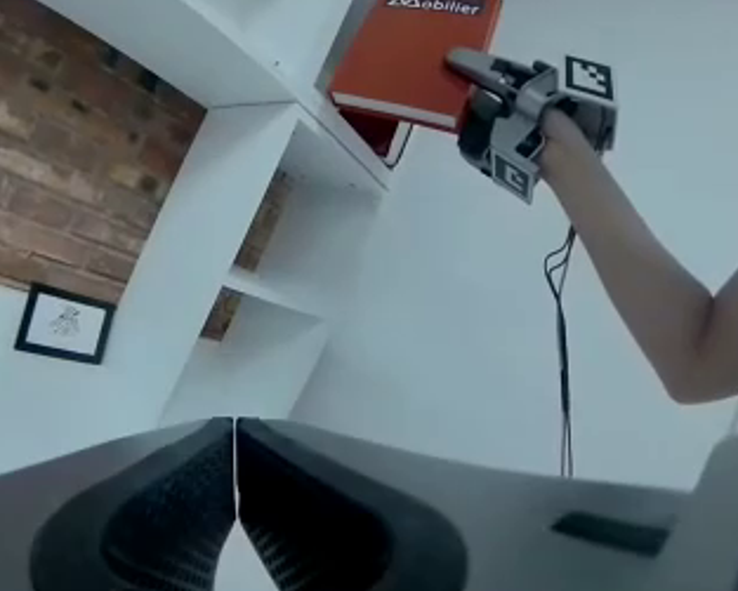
The book at 411,48 — depth?
a: 19.3 cm
b: 60.3 cm
c: 28.2 cm
d: 41.2 cm
Answer:
d
what is distance between the spot at pixel 508,300 and the book at 411,48
a: 261.5 cm
b: 126.5 cm
c: 61.2 cm
Answer:
c
Distance to the spot at pixel 508,300 exceeds distance to the spot at pixel 269,15 by how much?
a: 19.6 cm
b: 39.7 cm
Answer:
b
does the spot at pixel 130,135 sit closer to the lens than the spot at pixel 463,3 does
a: Yes
b: No
Answer:
b
I want the one farther from the camera, the spot at pixel 258,57 or the spot at pixel 508,443.
a: the spot at pixel 508,443
b: the spot at pixel 258,57
Answer:
a
Find the real distance, not the image one, between the spot at pixel 463,3 and the spot at pixel 258,57.
a: 29.0 cm
b: 3.6 cm
c: 14.4 cm
d: 7.2 cm
Answer:
a
